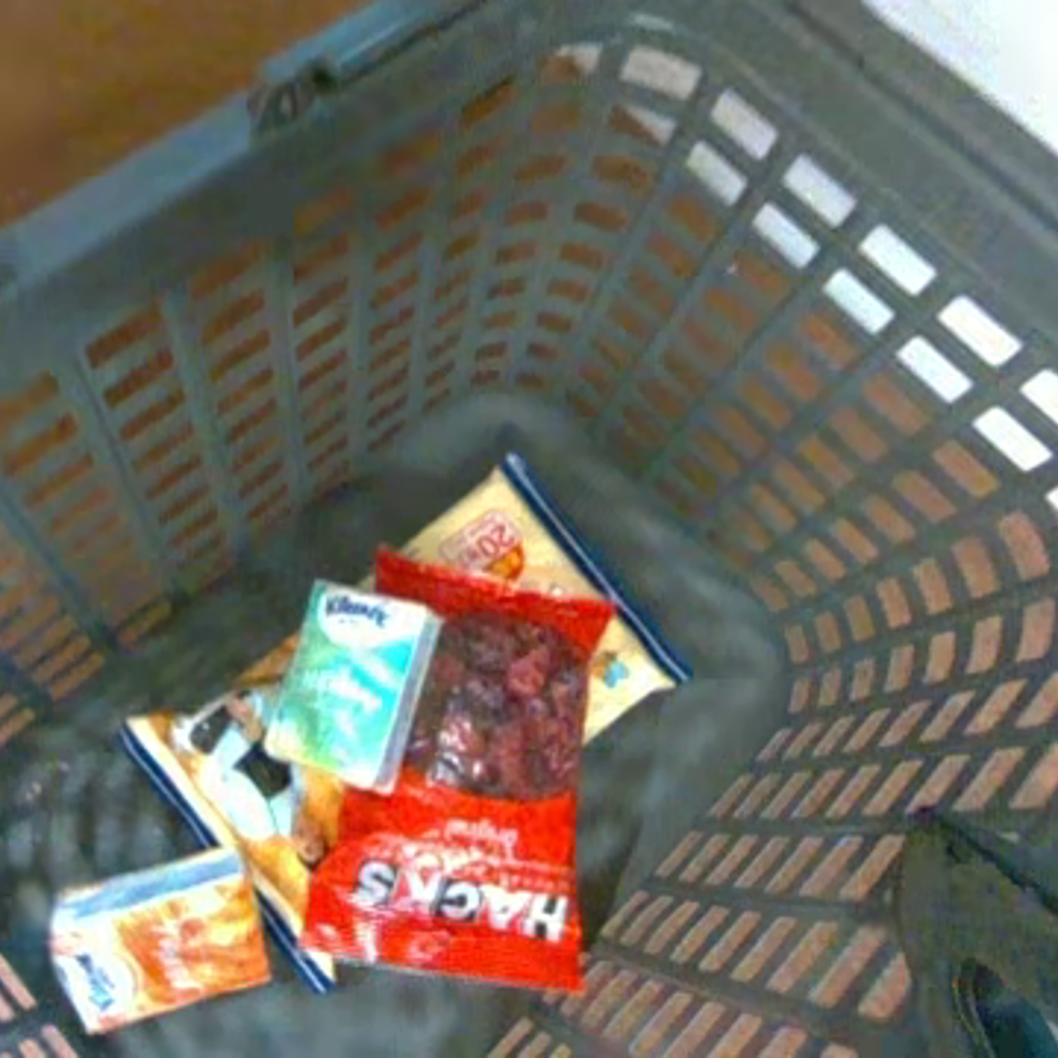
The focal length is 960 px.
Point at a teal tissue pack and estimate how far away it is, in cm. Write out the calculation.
Location: (351, 683)
Opposite edges: (326, 769), (382, 596)
Apparent size = √((382 − 326)² + (769 − 596)²) = 182 px
Physical size ≈ 7.0 cm
Distance from the camera = focal length × physical size ÷ apparent size = 960 × 7.0 ÷ 182 = 36.9 cm
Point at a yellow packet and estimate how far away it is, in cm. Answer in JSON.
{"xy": [506, 553], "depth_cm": 44.8}
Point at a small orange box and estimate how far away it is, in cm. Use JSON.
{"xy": [157, 941], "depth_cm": 36.3}
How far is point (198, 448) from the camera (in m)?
0.347
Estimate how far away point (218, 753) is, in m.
0.392
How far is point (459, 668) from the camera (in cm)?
40.3
